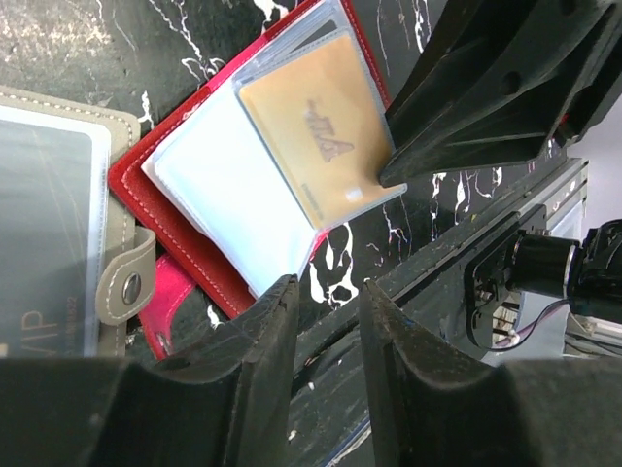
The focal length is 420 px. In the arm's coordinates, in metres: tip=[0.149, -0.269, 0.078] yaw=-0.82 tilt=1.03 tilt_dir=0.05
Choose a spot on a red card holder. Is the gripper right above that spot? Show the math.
Red card holder: pixel (196, 253)
Where the gripper would land: (242, 264)
Offset right in the image ~ -0.017 m
Offset up in the image ~ 0.006 m
Image right, in the arm's axes = (cos(yaw), sin(yaw)) = (cos(-0.82), sin(-0.82)) = (0.682, -0.731)
Image up, in the arm's axes = (-sin(yaw), cos(yaw)) = (0.731, 0.682)
Move = offset right * image right + offset up * image up = -0.017 * (0.682, -0.731) + 0.006 * (0.731, 0.682) = (-0.007, 0.017) m
New position = tip + move = (0.149, -0.269) + (-0.007, 0.017) = (0.142, -0.252) m
Length of the move = sqrt((-0.007)**2 + 0.017**2) = 0.018 m
Lined up (within 0.02 m)? 0.018 < 0.02, so yes
